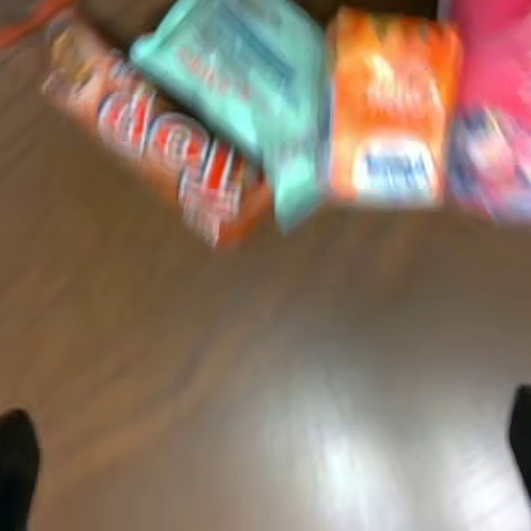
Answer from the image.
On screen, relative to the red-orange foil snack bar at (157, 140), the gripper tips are lower.
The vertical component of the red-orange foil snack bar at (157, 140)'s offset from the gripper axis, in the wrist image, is 24 mm up.
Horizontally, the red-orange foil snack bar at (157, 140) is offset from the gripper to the left.
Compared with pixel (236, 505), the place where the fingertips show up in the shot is higher.
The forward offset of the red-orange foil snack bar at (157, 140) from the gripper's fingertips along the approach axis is 192 mm.
